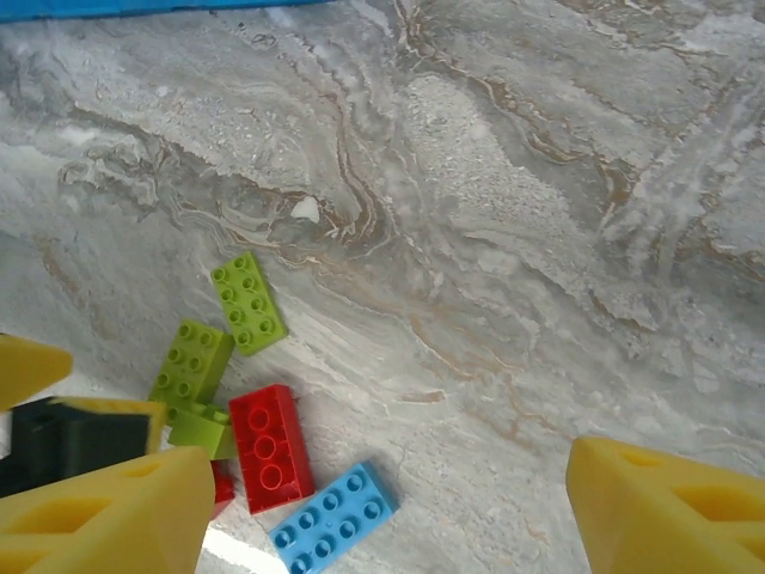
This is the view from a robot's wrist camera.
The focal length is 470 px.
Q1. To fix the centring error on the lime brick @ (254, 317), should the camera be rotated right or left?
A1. left

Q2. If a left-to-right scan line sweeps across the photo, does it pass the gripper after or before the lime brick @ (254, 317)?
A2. after

